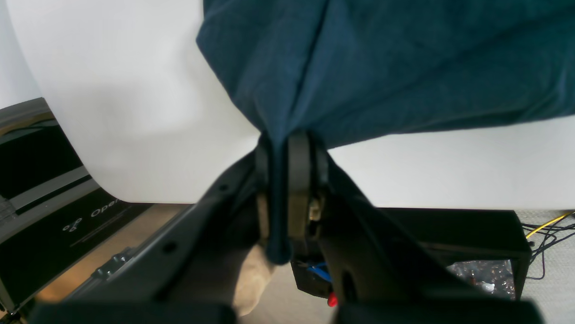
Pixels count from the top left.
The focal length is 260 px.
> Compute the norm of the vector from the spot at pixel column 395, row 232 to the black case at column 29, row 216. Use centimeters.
122.2 cm
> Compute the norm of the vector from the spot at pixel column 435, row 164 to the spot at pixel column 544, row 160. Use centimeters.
4.9 cm
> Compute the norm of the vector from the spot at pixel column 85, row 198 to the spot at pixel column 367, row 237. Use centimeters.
127.1 cm
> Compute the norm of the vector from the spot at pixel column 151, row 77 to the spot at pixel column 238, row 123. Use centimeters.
8.1 cm
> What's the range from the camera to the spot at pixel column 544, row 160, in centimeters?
12.7 cm
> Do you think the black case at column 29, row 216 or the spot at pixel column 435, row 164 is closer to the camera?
the spot at pixel column 435, row 164
